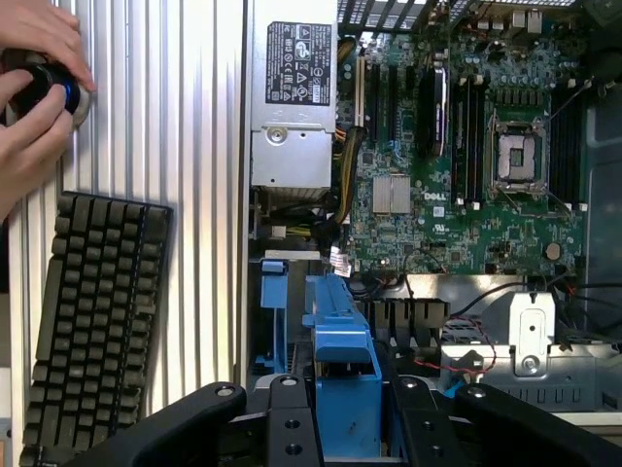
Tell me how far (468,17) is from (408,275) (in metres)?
0.312

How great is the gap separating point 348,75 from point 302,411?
42.3 cm

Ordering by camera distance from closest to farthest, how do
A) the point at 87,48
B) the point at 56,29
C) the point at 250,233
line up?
the point at 250,233 < the point at 56,29 < the point at 87,48

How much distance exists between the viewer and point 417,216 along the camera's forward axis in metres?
0.459

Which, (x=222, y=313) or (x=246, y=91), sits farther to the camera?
(x=222, y=313)

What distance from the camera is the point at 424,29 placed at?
17.40 inches

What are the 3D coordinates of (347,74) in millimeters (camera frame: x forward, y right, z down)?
(443, 43, -190)

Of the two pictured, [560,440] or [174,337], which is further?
[174,337]

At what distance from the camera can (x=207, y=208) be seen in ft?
1.529

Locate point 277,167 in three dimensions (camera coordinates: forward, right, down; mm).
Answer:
(301, -26, -55)

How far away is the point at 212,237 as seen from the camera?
46.7 cm

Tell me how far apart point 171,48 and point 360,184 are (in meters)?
0.281

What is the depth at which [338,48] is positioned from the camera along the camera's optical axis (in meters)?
0.384

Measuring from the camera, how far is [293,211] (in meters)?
0.396

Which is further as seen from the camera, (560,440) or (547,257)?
(547,257)

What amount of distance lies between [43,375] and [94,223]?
0.180 m

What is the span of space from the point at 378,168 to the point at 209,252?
228 millimetres

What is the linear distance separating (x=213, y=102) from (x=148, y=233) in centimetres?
17.5

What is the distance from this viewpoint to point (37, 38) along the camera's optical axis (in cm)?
39.7

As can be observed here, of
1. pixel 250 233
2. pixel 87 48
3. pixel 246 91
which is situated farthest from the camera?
pixel 87 48

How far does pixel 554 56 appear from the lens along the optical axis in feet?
1.531

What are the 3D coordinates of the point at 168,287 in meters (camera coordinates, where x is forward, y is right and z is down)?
(0.465, -0.173, 0.060)

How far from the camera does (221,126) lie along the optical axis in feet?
1.519
